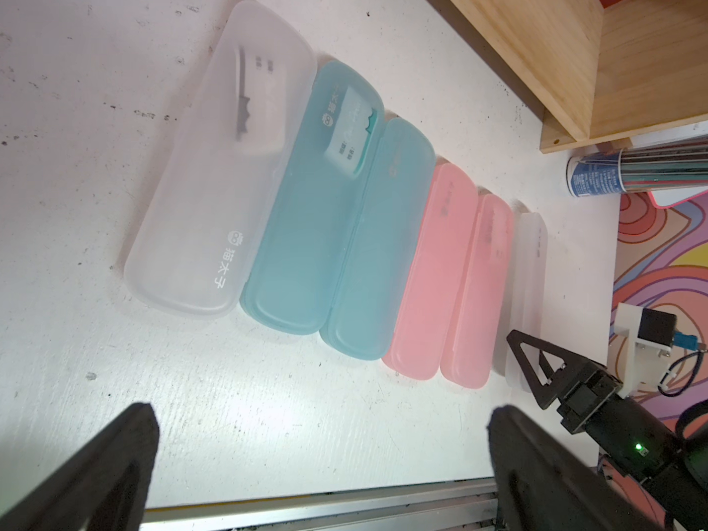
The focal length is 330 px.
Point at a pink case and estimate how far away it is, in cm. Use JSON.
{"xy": [437, 268], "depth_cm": 36.7}
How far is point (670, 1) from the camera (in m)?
0.421
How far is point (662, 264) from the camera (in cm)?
67.1
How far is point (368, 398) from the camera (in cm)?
32.0
